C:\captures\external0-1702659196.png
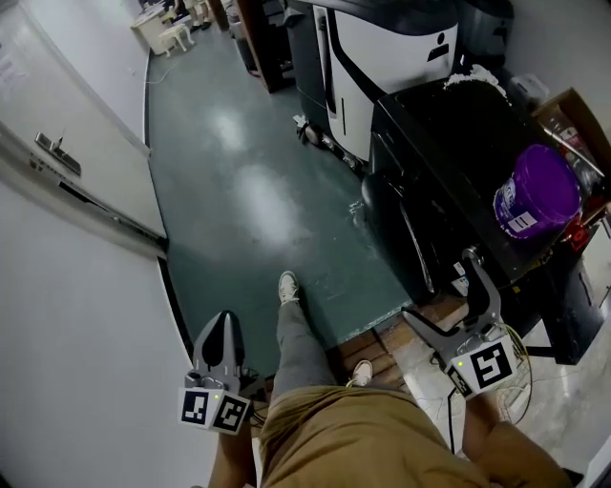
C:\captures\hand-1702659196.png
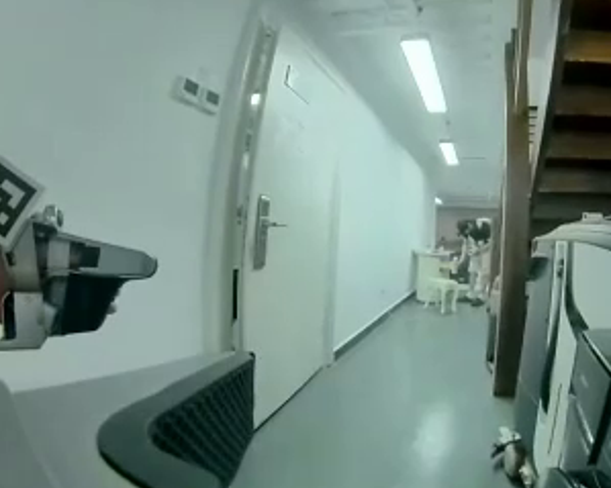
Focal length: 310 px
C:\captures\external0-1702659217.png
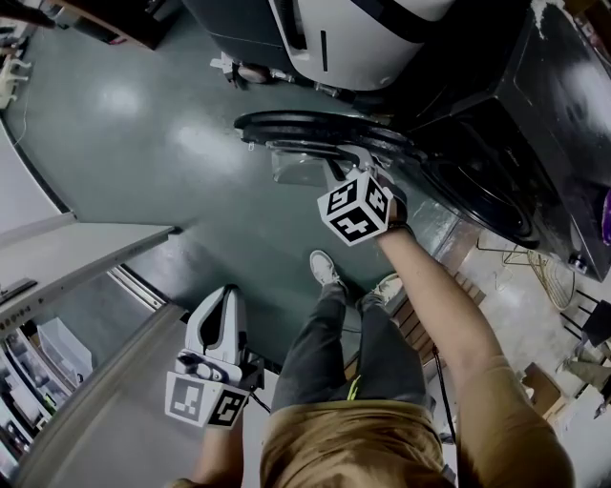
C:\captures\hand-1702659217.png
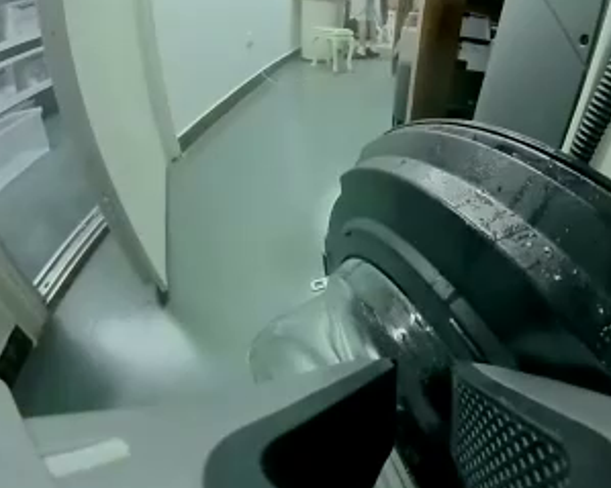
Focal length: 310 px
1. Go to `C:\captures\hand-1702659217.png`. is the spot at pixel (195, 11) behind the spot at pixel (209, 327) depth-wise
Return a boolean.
True
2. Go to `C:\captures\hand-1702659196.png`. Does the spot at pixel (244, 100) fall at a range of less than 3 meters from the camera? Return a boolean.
True
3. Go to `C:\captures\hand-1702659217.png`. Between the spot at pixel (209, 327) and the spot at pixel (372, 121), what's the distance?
Looks like 1.53 meters.
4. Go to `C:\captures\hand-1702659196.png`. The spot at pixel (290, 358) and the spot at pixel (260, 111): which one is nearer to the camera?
The spot at pixel (260, 111) sits closer.
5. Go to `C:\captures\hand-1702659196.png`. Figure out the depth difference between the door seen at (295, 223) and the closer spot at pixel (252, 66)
Roughly 0.39 meters farther from the camera.
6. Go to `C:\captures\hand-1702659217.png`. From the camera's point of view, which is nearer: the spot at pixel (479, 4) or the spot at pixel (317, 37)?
The spot at pixel (479, 4) is closer to the camera.
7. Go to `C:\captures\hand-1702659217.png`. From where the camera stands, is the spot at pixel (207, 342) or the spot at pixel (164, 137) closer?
The nearer one is the spot at pixel (207, 342).
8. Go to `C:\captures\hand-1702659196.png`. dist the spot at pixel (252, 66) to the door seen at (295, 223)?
Approximately 0.85 meters.
